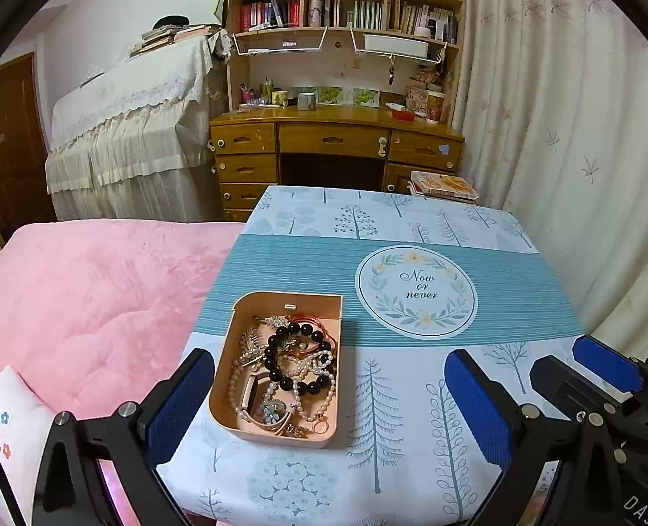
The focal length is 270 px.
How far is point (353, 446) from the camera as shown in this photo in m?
0.238

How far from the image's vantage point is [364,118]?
1122 millimetres

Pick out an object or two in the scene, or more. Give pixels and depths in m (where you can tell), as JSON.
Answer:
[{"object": "rose-gold band", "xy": [250, 395]}, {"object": "table", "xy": [417, 483], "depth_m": 0.200}, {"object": "pink bed", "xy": [83, 292]}, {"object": "black bead bracelet", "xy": [290, 359]}, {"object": "wooden desk", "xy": [337, 145], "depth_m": 1.145}, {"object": "pink open jewelry box", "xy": [239, 351], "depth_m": 0.320}]

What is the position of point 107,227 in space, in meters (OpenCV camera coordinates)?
(-0.793, -0.138, 0.767)

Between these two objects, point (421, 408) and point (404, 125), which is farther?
point (404, 125)

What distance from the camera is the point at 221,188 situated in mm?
1339

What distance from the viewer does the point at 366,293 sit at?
1.331ft

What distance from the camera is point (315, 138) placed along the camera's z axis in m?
1.132

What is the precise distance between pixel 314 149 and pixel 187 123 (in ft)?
2.134

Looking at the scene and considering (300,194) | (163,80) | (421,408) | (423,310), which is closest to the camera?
(421,408)

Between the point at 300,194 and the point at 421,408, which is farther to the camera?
the point at 300,194

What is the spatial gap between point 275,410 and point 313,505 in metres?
0.113

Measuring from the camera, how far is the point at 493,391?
0.073m

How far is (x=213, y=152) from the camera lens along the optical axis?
4.159 feet

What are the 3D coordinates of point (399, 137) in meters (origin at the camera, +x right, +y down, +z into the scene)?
(0.327, -0.555, 1.081)

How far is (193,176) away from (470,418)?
1457mm

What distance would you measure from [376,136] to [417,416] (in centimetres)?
111.5

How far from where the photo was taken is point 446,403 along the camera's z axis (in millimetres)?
270
